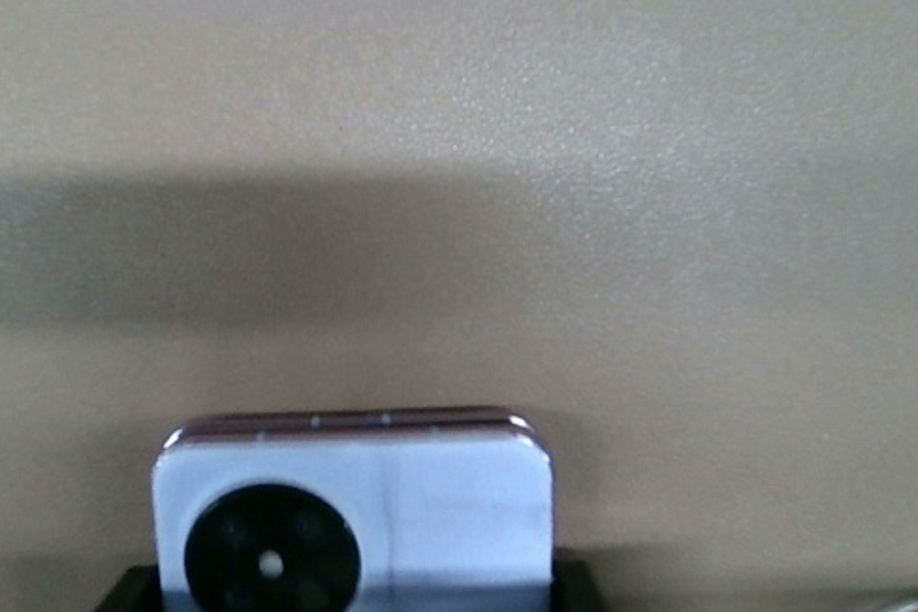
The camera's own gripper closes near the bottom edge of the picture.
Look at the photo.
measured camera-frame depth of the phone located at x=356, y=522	0.129 m
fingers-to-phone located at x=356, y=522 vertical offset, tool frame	0.027 m up
